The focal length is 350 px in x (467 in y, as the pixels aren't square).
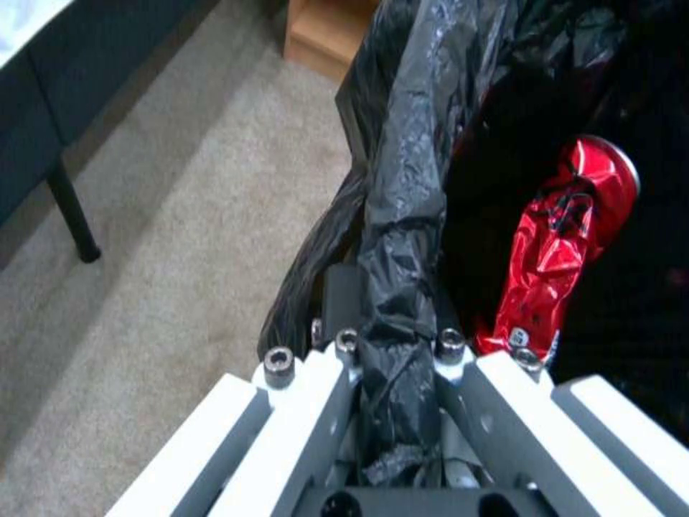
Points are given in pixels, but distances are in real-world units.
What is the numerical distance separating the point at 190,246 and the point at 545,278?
1.920 feet

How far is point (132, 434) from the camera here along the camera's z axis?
1.595 feet

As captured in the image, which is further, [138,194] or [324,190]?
[324,190]

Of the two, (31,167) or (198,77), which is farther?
(198,77)

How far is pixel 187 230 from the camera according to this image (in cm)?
64.8

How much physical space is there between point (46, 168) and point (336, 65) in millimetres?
707

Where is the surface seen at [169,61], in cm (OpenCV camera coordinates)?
(-40.9, -34.6, 82.8)

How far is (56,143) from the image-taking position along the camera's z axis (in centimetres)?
41.4

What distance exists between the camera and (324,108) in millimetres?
911

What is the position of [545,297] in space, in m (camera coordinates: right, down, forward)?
(0.117, 0.018, 0.202)

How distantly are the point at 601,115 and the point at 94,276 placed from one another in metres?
0.664

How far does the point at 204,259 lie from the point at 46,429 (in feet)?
0.918

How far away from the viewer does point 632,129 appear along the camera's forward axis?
0.179 meters

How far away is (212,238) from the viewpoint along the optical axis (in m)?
0.655

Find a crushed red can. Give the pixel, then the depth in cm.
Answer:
(560, 244), 19.8 cm

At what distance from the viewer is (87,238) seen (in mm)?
547

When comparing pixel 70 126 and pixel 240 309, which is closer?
pixel 70 126

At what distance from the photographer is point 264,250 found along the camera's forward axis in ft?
2.219
